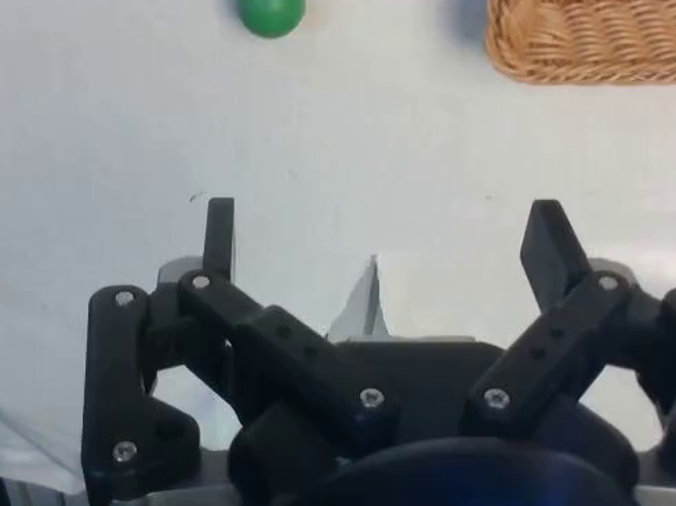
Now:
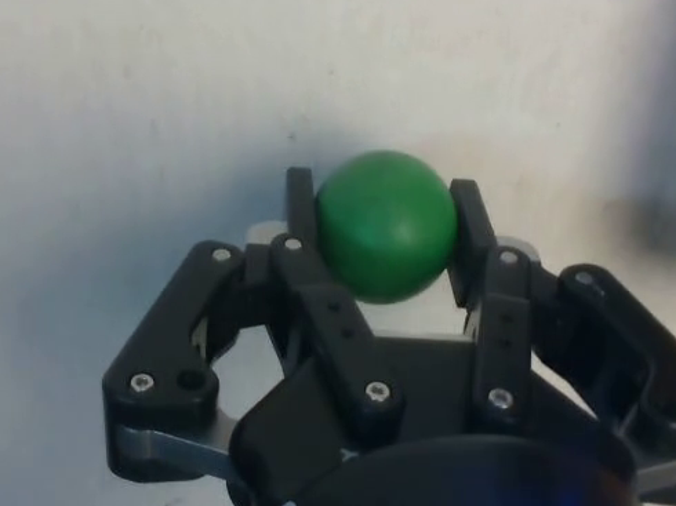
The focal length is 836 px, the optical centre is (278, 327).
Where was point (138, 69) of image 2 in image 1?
out of view
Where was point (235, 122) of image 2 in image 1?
out of view
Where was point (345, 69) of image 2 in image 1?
out of view
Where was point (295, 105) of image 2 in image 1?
out of view
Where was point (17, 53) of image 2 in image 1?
out of view
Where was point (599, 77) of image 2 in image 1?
out of view
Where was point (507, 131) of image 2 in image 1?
out of view
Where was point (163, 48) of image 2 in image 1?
out of view
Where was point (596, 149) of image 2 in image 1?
out of view
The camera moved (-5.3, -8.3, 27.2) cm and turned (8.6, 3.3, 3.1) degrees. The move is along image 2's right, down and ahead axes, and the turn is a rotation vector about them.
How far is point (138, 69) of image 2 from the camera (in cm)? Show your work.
In image 1: out of view, so can't triangulate
Depth by eye ~ 25.7 cm
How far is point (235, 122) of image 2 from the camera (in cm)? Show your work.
In image 1: out of view, so can't triangulate
Depth by eye ~ 26.8 cm
